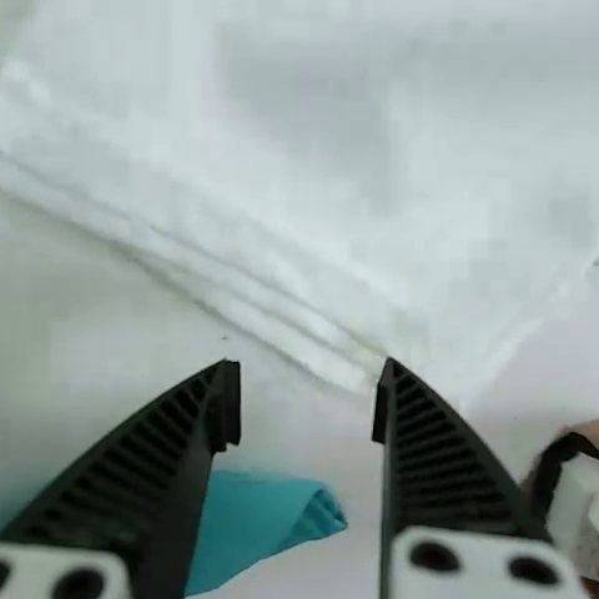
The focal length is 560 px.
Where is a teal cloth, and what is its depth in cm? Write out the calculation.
Position in the image: (258, 519)
Edge pixels: (226, 470), (267, 558)
Size in the image = sqrt((267 - 226)^2 + (558 - 470)^2) = 97 px
Real size: about 3.8 cm
Depth = focal length * real size / size in the image = 560 * 3.8 / 97 = 21.9 cm
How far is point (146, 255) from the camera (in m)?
0.160
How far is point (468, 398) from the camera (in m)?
0.207
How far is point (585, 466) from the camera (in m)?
0.226
